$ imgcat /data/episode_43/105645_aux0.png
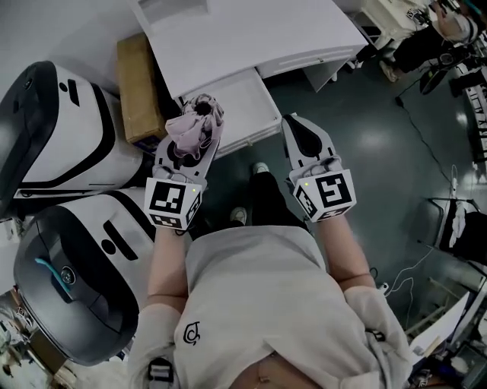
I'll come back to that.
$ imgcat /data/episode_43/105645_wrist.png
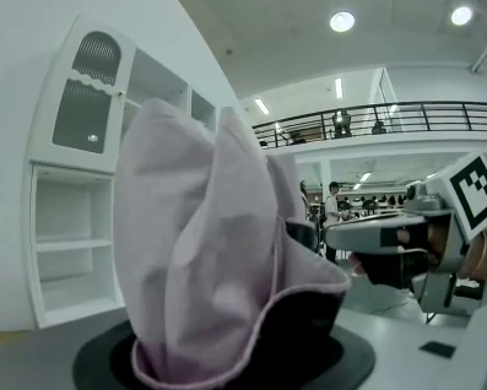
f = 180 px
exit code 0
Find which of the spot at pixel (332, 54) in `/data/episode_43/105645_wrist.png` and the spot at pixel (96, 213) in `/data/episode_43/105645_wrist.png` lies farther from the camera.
The spot at pixel (332, 54) in `/data/episode_43/105645_wrist.png`

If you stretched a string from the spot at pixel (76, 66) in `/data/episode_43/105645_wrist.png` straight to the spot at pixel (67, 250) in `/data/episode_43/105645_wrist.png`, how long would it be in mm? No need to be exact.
716 mm

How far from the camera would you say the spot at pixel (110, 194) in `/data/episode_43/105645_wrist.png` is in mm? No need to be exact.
558 mm

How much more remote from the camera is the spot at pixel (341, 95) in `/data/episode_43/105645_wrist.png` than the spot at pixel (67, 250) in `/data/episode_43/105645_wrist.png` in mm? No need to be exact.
4661 mm

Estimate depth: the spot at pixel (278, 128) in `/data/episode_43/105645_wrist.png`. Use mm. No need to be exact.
4441 mm

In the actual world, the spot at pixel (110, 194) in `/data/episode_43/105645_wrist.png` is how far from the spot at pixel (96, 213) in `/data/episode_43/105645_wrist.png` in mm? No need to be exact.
168 mm

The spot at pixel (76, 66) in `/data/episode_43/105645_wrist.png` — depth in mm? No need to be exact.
418 mm

